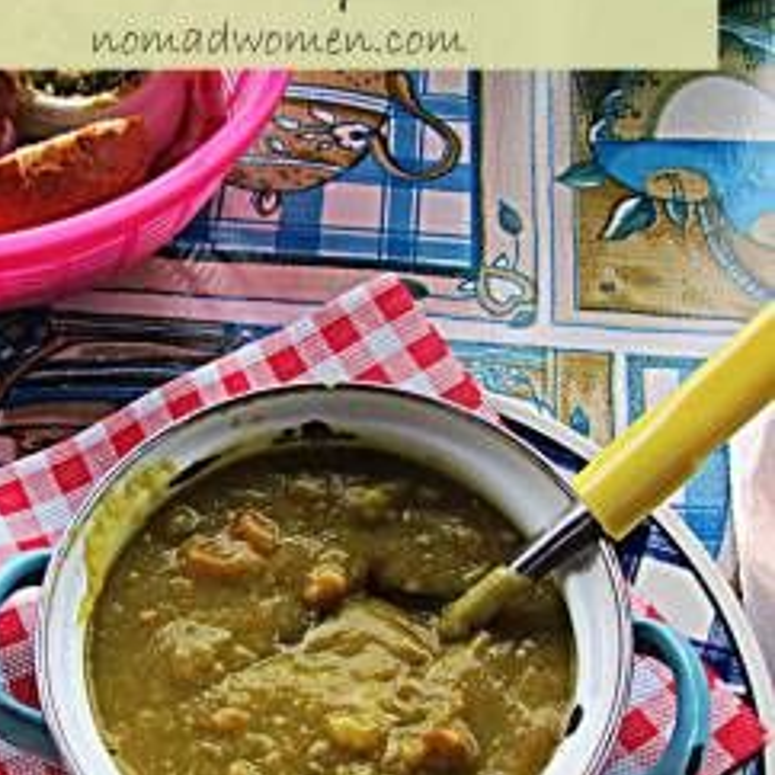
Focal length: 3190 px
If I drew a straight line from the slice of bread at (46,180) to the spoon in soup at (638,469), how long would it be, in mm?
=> 193 millimetres.
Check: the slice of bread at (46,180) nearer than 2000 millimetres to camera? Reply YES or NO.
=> YES.
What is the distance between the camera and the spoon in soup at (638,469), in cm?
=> 76.4 centimetres.
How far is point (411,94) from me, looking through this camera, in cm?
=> 97.7 centimetres.
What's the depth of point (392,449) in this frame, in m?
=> 0.786 metres.
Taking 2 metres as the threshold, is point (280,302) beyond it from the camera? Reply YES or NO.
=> NO.
